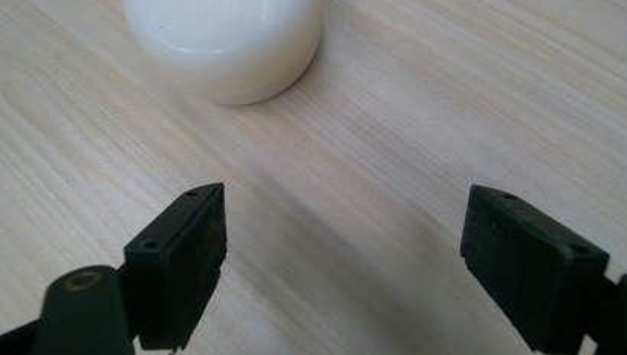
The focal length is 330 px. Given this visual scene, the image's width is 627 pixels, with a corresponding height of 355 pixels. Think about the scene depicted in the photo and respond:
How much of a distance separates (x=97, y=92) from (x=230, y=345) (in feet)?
0.376

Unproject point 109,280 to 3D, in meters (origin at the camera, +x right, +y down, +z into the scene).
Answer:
(-0.037, 0.019, 0.060)

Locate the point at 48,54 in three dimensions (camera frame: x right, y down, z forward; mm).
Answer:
(-115, -54, 143)

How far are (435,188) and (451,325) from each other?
47 millimetres

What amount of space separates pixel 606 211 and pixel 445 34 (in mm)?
86

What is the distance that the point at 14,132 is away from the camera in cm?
13.7

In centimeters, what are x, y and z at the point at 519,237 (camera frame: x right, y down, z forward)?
(4.4, 1.3, 7.1)

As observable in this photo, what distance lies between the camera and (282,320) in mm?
117

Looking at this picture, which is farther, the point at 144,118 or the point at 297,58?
the point at 144,118

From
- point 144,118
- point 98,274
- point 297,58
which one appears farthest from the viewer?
point 144,118

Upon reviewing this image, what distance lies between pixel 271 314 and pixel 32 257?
97mm

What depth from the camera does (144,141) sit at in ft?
0.433

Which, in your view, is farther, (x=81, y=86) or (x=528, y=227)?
(x=81, y=86)

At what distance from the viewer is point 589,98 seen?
122 millimetres

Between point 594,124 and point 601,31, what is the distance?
37 mm

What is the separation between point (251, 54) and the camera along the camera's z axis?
3.89 inches

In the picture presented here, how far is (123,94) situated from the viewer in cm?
13.6

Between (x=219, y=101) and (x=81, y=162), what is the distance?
0.064m

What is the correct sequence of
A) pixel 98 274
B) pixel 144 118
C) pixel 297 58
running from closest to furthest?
pixel 98 274, pixel 297 58, pixel 144 118

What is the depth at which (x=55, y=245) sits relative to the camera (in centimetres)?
12.8

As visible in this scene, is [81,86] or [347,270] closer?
[347,270]

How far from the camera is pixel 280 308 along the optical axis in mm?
117

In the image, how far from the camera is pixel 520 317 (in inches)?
2.82
